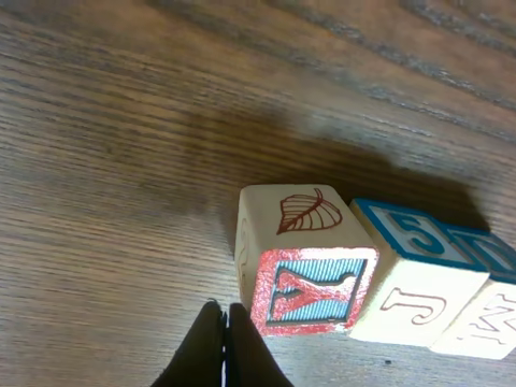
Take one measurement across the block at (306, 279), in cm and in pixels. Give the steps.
Real span ≈ 4.1 cm
Edges: (306, 185), (306, 333)
Span in pixels = 333 - 185 = 148 px
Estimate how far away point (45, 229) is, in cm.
10.4
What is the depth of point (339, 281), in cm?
8.7
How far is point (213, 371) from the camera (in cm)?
6.1
